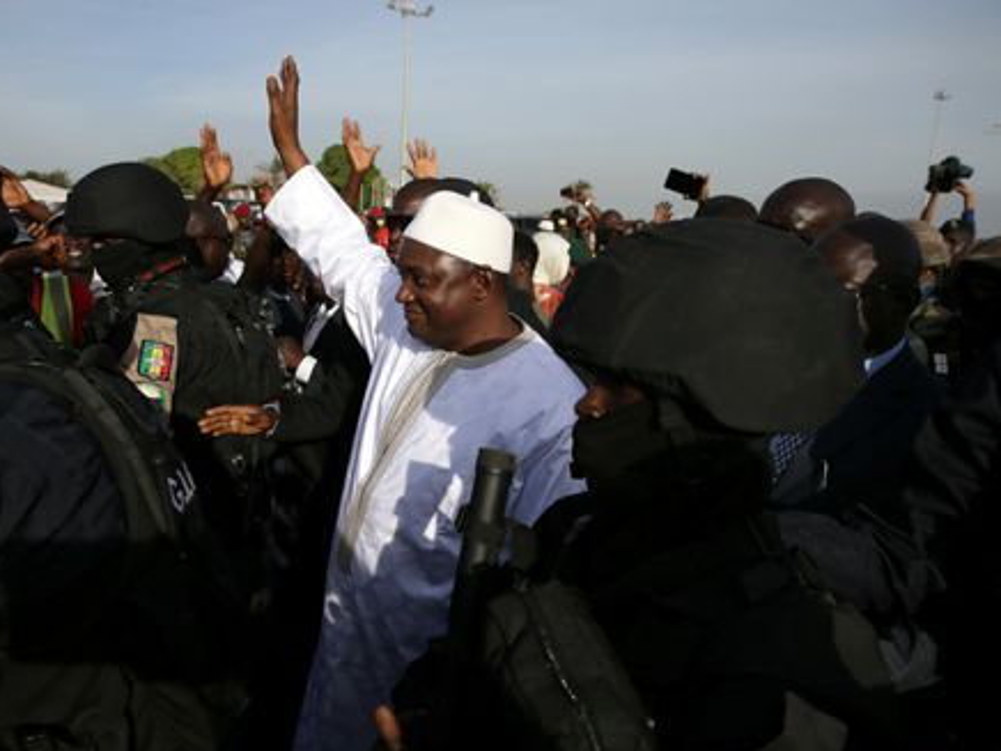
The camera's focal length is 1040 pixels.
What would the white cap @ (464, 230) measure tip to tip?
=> 16 centimetres
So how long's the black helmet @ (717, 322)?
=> 31 centimetres
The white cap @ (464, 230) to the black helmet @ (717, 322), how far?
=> 67 centimetres
